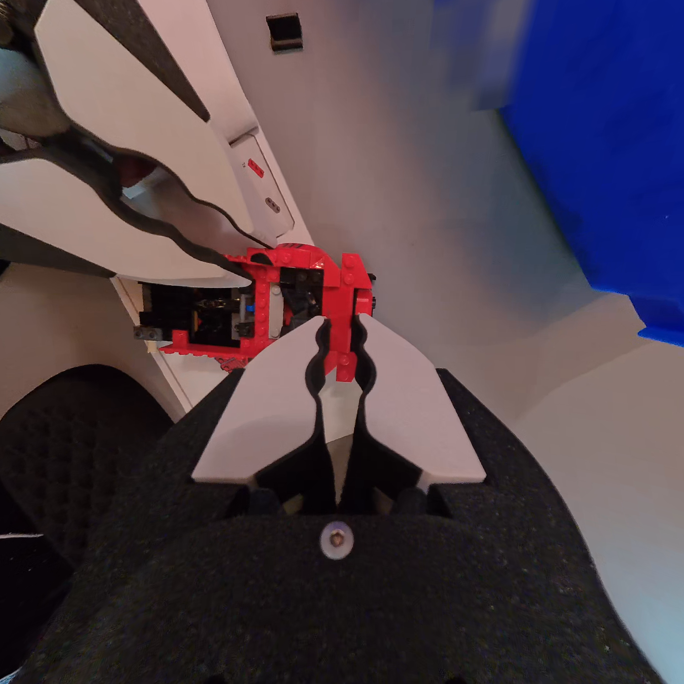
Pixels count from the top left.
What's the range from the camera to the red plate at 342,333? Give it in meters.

around 0.145 m

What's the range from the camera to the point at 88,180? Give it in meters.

around 0.097 m

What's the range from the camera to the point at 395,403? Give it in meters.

around 0.082 m

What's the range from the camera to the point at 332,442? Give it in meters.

around 0.192 m

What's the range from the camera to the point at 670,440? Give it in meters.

around 0.171 m

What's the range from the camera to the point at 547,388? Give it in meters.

around 0.172 m

